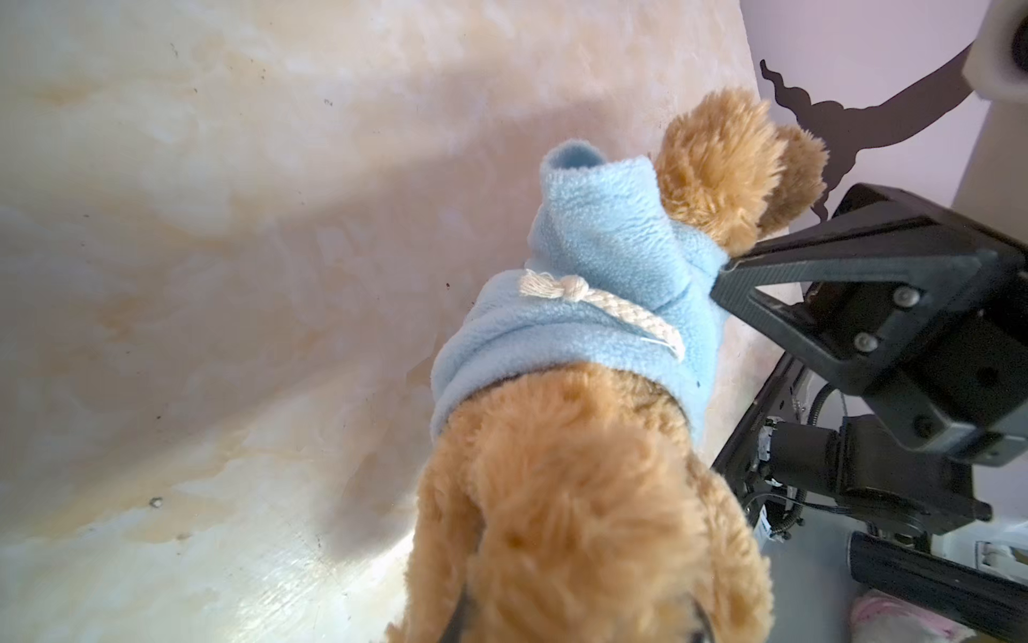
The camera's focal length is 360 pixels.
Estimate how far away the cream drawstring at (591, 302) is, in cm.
11.3
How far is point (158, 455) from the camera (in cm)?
13.0
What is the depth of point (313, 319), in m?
0.161
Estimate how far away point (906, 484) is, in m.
0.288
